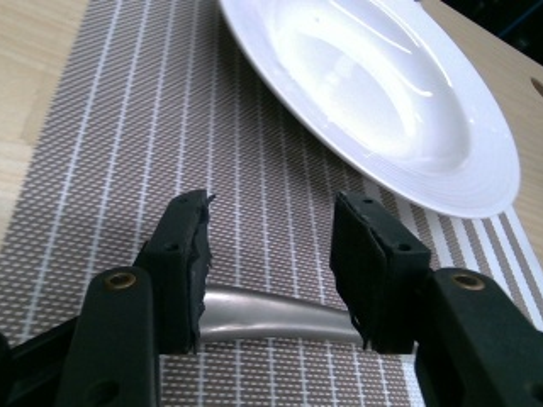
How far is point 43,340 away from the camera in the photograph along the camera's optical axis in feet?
0.197

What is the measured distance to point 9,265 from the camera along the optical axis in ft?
0.322

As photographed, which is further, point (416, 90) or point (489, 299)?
point (416, 90)

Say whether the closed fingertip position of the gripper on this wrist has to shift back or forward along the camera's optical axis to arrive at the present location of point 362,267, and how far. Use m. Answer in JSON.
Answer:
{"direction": "back", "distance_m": 0.027}

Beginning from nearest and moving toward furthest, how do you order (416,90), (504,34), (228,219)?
1. (228,219)
2. (416,90)
3. (504,34)

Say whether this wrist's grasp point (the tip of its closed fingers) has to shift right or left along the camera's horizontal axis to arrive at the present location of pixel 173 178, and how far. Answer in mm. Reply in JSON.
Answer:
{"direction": "left", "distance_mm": 38}

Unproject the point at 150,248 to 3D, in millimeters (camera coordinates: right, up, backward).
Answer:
(-25, -9, -73)

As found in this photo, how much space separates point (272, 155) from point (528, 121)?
358 millimetres

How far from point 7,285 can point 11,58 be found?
8.7 centimetres

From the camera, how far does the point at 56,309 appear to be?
0.099 metres

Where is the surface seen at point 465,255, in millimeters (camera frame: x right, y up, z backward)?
(111, -30, -221)

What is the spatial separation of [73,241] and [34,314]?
0.024 metres

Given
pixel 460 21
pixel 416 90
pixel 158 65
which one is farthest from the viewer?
pixel 460 21

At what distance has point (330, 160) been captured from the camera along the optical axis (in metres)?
0.198

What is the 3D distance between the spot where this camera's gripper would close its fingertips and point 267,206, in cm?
4.6

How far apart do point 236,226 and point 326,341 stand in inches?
2.18

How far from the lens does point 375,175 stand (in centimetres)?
14.7

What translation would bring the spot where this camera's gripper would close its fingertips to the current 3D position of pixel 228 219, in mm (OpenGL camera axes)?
(-17, 1, -31)

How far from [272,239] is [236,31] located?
86 millimetres

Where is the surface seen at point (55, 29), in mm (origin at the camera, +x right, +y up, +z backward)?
(-90, 72, -145)

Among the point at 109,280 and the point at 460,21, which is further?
the point at 460,21

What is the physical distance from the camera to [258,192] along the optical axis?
161 millimetres

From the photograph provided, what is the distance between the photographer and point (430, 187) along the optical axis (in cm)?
18.1

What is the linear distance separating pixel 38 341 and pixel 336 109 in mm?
191

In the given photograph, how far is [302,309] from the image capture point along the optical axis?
122 mm

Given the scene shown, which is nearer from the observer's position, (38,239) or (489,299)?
(489,299)

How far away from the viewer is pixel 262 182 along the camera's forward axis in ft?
0.541
